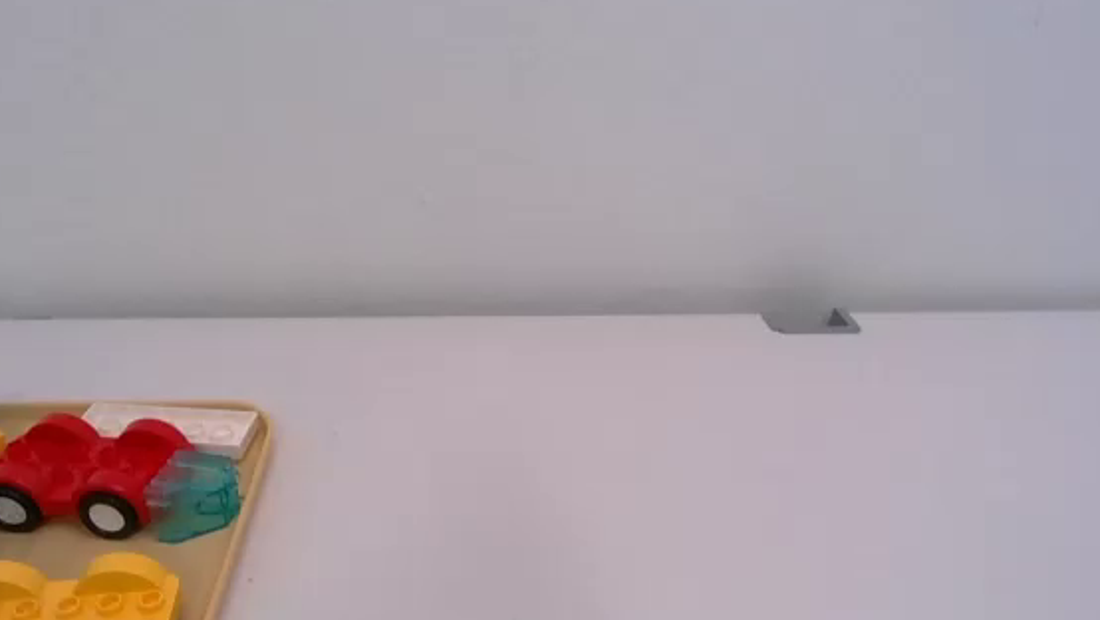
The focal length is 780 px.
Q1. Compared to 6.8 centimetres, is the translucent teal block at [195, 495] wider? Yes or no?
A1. No

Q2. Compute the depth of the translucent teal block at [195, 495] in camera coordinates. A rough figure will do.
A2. 36 centimetres

